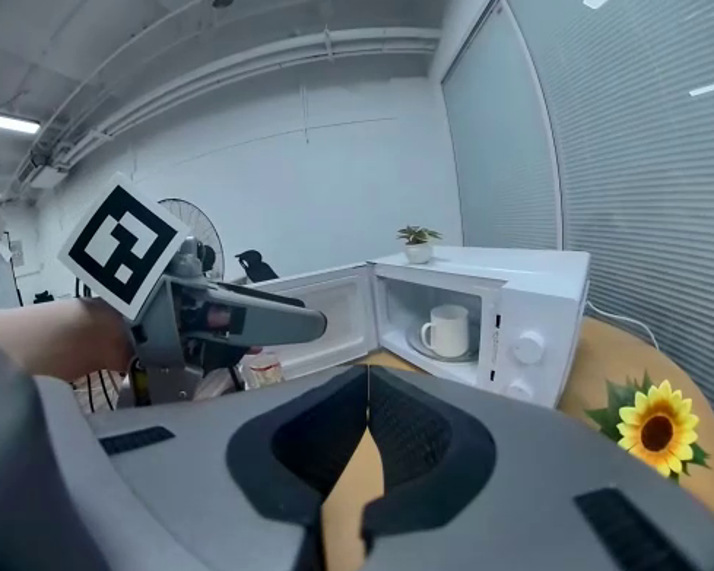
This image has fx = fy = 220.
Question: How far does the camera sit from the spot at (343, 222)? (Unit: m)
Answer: It's roughly 2.023 meters from the lens.

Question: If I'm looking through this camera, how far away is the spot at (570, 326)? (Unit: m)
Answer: About 0.185 meters from the camera.

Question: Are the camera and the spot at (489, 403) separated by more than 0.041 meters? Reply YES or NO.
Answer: YES

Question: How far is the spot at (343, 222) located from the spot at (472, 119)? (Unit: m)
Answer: 1.412 meters

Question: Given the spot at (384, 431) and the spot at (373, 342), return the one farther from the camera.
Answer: It's the spot at (373, 342).

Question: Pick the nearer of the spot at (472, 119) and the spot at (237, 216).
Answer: The spot at (472, 119) is in front.

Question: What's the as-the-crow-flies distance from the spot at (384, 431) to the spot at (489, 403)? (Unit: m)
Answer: ~0.050 meters

